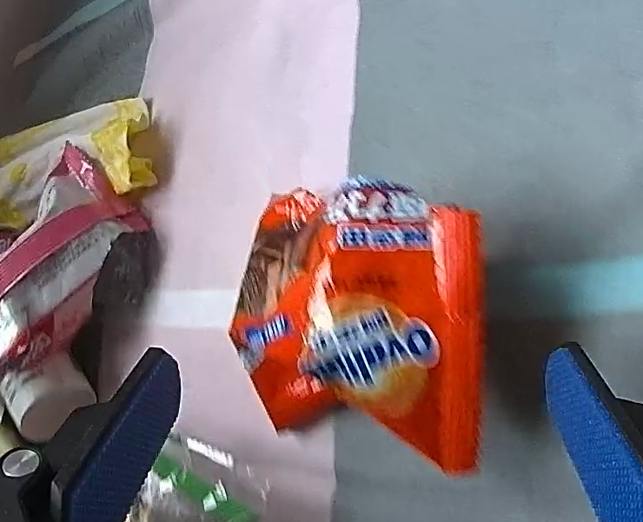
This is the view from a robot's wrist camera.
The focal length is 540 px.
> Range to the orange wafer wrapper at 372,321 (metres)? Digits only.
0.125
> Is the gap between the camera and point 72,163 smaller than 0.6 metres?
Yes.
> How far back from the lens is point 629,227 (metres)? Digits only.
0.134
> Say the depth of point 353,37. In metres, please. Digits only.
0.197
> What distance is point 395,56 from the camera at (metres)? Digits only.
0.185
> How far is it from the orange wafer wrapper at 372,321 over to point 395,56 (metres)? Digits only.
0.109
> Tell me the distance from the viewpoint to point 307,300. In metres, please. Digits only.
0.133
